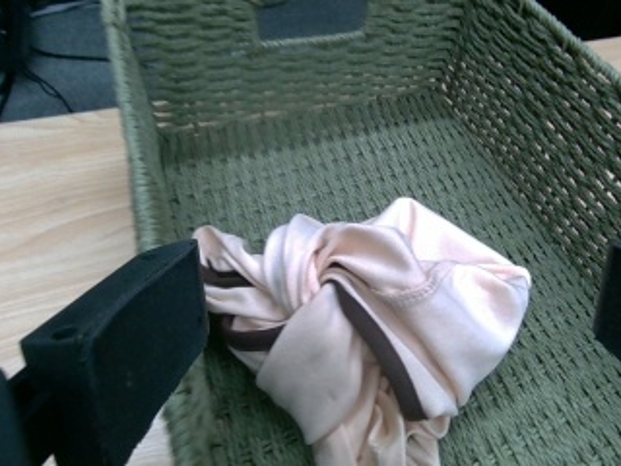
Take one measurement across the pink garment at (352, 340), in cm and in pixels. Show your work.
True size: about 13.9 cm
Opposite edges: (240, 357), (522, 316)
Size in the image = sqrt((522 - 240)^2 + (357 - 316)^2) = 285 px
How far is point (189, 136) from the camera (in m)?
0.326
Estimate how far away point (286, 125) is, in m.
0.347
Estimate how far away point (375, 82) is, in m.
0.360
